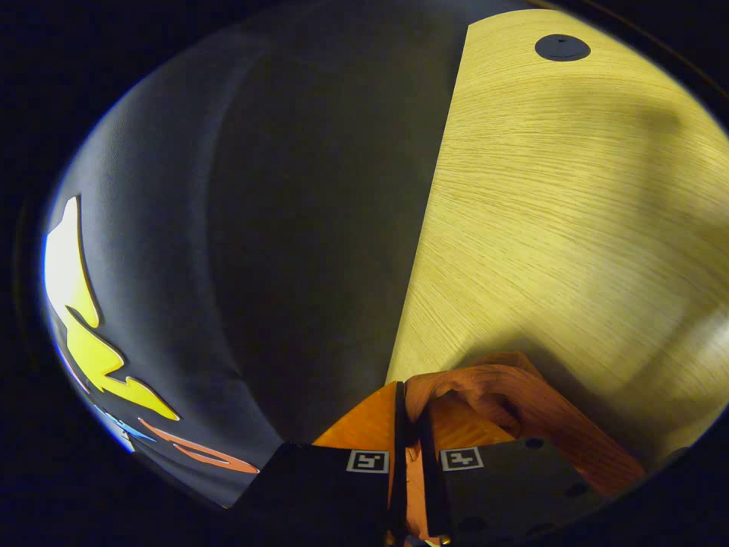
The depth of the surface at [456, 436] is 73 mm.
Straight-line distance, the surface at [266, 157] to the surface at [332, 129]: 56 mm.
The picture puts the surface at [200, 224] at a depth of 154 mm.
The camera sees the surface at [336, 409] at a depth of 333 mm.
The z-distance from the camera to the surface at [464, 415] is 89 mm.
From where the picture was taken, the surface at [266, 157] is about 152 mm away.
When the surface at [332, 129] and the surface at [393, 213] are compared by camera distance, the farther is the surface at [393, 213].
